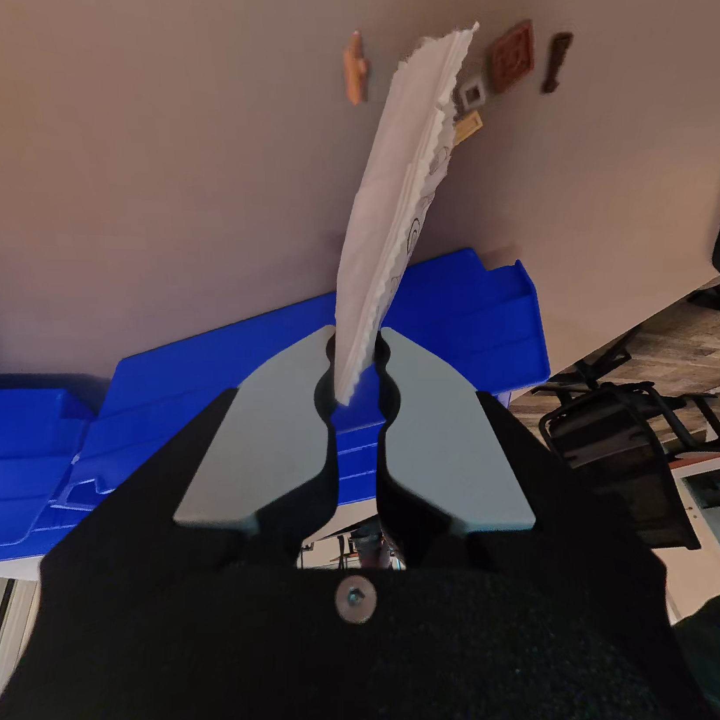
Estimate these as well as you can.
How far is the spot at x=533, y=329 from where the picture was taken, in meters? 0.170
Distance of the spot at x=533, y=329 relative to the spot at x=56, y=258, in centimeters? 24.5
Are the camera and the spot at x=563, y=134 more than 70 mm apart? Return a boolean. True
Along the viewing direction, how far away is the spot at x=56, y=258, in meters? 0.183
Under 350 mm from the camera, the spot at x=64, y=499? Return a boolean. True
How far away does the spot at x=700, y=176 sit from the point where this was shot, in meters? 0.197
